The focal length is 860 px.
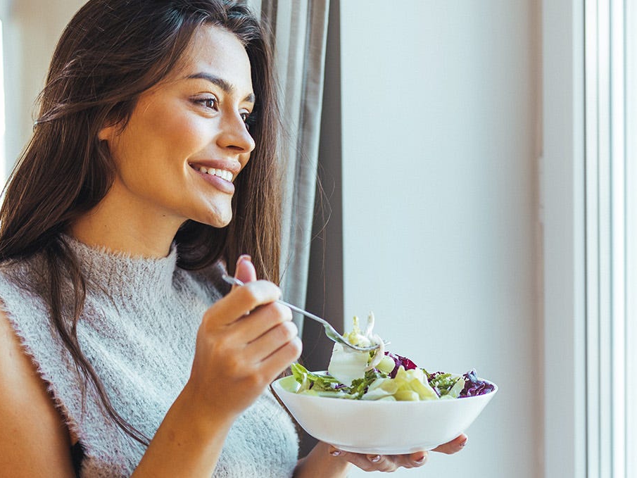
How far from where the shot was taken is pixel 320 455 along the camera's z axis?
3.85ft

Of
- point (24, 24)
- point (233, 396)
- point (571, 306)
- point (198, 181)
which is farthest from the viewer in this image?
point (24, 24)

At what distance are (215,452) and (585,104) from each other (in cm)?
91

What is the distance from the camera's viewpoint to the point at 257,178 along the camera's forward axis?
1.27 metres

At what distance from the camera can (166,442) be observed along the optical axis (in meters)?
0.85

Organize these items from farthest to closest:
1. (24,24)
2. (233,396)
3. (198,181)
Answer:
(24,24) > (198,181) > (233,396)

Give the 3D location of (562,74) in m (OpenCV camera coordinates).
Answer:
(0.42, -0.28, 1.45)

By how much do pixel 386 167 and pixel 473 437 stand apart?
1.65 feet

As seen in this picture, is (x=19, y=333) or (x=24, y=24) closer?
(x=19, y=333)

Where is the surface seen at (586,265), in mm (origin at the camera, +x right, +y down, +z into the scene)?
(459, 45, 1441)

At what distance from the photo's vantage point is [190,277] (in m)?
1.30

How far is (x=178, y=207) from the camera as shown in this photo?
1.03m

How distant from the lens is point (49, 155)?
1076 mm

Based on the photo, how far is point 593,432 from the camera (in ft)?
4.74

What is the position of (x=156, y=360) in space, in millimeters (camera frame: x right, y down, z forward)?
(-201, 152, 1115)

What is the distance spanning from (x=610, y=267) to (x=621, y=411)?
0.79 feet

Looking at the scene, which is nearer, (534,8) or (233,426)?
(233,426)

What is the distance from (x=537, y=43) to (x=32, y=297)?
98cm

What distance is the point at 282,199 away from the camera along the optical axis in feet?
4.71

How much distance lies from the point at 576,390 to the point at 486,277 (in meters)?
0.25

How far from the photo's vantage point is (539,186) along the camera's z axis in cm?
153

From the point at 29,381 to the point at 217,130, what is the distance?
346mm

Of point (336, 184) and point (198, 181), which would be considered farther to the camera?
point (336, 184)
